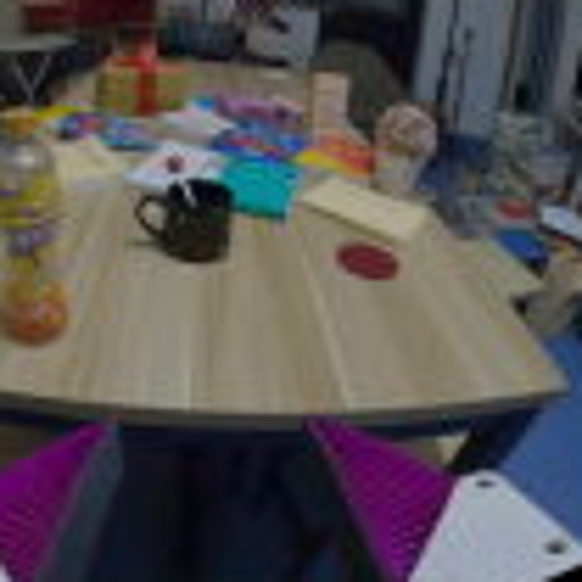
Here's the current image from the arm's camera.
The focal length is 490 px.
What's the depth to the yellow bottle? It may not be in the frame, in which case answer absent.
14.0 inches
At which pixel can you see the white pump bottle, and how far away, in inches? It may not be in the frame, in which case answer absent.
absent
Does the spot at column 103, row 131 appear deeper in the image than the spot at column 562, row 433? Reply YES or NO.
NO
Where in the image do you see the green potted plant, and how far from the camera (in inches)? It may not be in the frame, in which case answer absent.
absent
The spot at column 221, row 472 vs the spot at column 53, row 355, which is nearer the lens?
the spot at column 53, row 355
Where in the image can you see a wooden table? It may not be in the frame, in which case answer absent.
column 176, row 349
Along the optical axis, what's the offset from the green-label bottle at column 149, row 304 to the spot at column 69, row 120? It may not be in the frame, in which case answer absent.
absent
